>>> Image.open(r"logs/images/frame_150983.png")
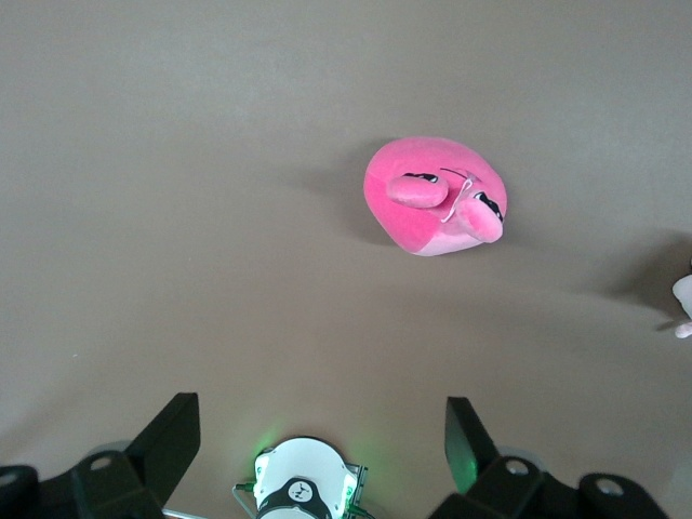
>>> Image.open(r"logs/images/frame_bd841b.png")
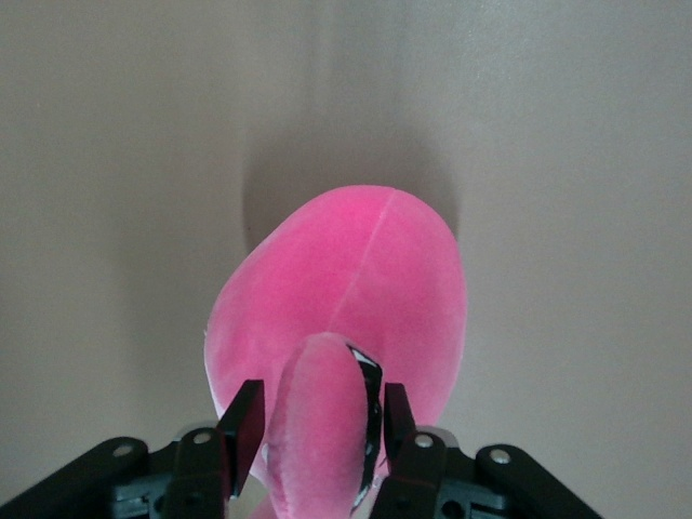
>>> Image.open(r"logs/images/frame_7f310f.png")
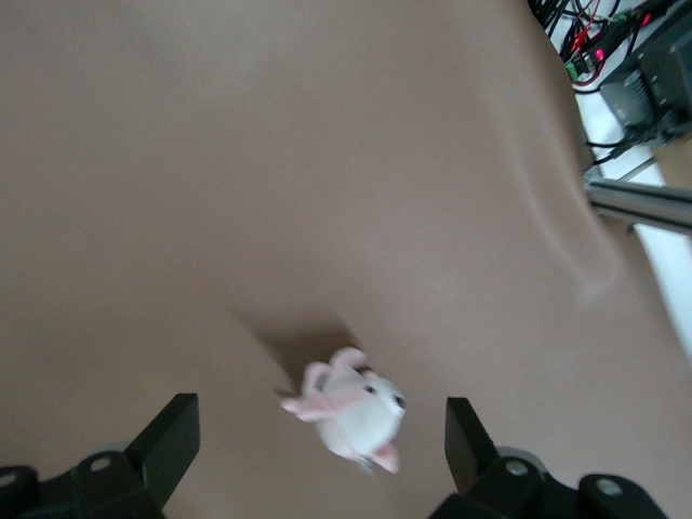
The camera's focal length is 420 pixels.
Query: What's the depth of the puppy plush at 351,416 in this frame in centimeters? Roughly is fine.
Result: 53
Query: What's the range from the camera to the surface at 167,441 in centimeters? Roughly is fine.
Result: 13
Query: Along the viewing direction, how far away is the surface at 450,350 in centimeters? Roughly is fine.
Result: 68
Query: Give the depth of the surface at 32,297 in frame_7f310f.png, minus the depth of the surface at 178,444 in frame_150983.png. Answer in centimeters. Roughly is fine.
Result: 42
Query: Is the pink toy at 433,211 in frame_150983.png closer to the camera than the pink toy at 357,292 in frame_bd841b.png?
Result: No
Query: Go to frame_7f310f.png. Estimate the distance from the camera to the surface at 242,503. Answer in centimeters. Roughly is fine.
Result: 70
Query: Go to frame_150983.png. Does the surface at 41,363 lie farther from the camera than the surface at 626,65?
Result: Yes
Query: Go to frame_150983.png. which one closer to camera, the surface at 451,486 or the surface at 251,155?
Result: surface at 251,155
